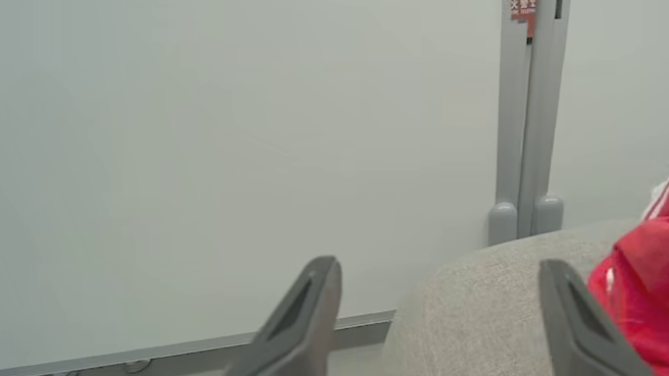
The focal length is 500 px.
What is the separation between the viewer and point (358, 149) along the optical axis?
0.609 metres

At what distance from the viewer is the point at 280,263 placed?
675 mm

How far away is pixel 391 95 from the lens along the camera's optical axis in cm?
58.2

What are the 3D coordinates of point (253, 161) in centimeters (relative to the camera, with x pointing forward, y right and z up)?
(61.2, -9.1, 2.9)

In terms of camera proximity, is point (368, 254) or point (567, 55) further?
point (368, 254)

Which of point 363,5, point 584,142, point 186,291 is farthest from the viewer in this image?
point 186,291

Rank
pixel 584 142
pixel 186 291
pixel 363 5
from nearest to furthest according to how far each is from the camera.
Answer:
pixel 363 5, pixel 584 142, pixel 186 291

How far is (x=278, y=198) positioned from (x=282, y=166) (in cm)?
4.2

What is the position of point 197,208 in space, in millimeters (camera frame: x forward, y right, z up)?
(636, -162, -27)

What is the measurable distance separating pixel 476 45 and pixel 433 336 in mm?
368

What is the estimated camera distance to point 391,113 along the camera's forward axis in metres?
0.592

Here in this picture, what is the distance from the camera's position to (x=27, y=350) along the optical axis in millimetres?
717

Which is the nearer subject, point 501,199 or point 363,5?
point 363,5

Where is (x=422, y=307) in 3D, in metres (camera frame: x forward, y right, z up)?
(0.357, 0.065, -0.088)

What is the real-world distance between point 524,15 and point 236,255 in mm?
456

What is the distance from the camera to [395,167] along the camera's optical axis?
622 mm

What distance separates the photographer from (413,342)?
13.25 inches

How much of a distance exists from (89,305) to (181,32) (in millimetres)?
378

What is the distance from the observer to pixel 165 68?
56.5cm

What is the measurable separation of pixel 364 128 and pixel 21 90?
1.161ft

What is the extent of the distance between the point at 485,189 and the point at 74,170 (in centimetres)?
48.5

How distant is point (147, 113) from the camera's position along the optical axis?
23.01 inches
